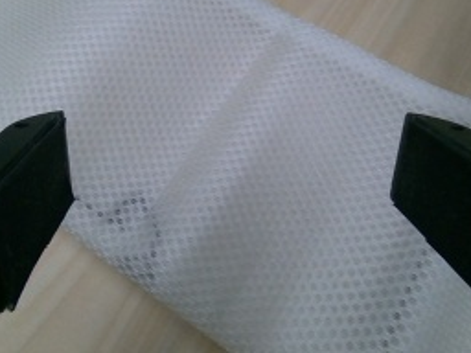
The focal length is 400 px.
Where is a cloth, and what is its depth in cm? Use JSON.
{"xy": [54, 10], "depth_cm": 22.2}
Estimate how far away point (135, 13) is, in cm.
21.9
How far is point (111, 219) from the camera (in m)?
0.178
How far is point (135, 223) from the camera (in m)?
0.175
